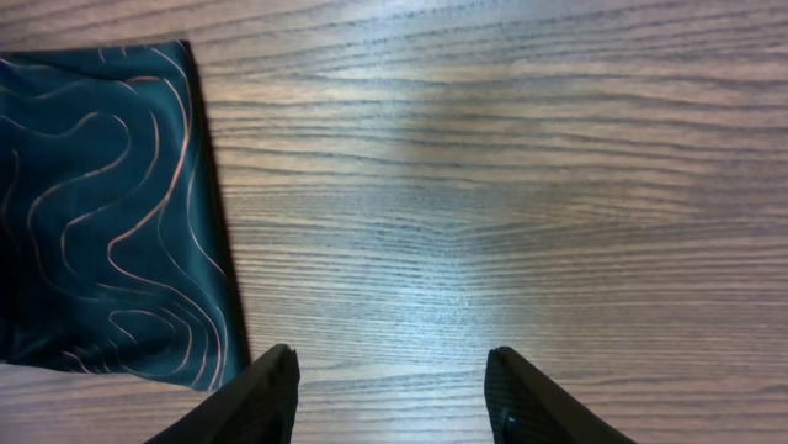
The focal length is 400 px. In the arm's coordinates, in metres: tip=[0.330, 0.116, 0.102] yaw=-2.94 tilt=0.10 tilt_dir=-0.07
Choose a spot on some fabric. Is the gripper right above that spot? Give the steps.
Fabric: pixel (118, 297)
Where the gripper would land: (414, 204)
Offset right in the image ≈ -0.177 m
Offset up in the image ≈ -0.067 m
Image right, in the arm's axes = (cos(yaw), sin(yaw)) = (cos(-2.94), sin(-2.94)) = (-0.980, -0.200)
Image up, in the arm's axes = (-sin(yaw), cos(yaw)) = (0.200, -0.980)
Move = offset right * image right + offset up * image up = -0.177 * (-0.980, -0.200) + (-0.067) * (0.200, -0.980) = (0.160, 0.101) m
Goal = tip + move = (0.330, 0.116) + (0.160, 0.101) = (0.490, 0.217) m
Distance to move = sqrt(0.160^2 + 0.101^2) = 0.189 m
Lined up (within 0.02 m)? 0.189 >= 0.02, so no
